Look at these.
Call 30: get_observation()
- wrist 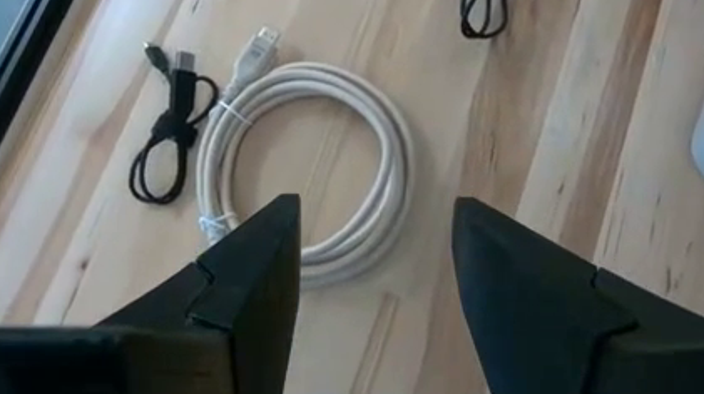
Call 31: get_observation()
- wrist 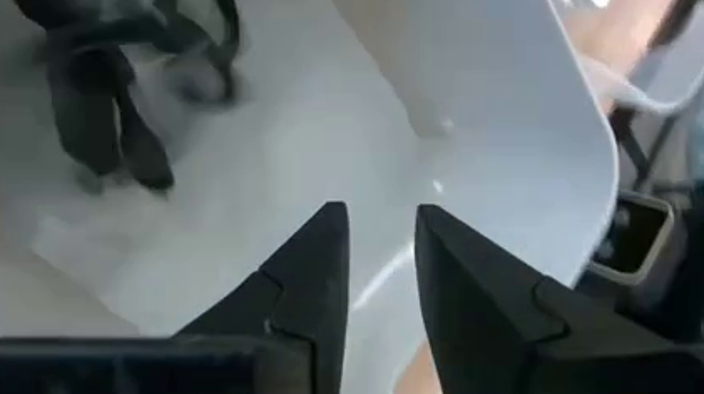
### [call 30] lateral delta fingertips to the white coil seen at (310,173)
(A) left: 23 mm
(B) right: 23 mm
A

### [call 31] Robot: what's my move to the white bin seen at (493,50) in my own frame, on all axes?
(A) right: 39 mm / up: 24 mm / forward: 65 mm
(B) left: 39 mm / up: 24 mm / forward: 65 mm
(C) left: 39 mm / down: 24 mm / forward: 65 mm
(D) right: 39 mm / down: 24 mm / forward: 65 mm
A

